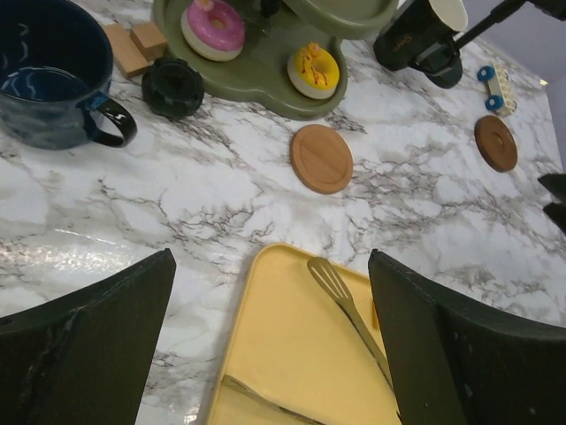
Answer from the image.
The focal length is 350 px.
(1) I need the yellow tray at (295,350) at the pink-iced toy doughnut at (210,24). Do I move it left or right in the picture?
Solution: Left
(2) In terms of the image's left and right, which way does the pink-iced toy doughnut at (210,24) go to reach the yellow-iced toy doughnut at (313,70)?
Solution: Right
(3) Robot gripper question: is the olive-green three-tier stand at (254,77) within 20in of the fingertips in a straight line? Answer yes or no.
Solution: Yes
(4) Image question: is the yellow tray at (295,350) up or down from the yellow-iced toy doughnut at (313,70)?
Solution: Down
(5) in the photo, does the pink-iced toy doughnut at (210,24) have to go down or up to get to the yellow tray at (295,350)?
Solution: Down
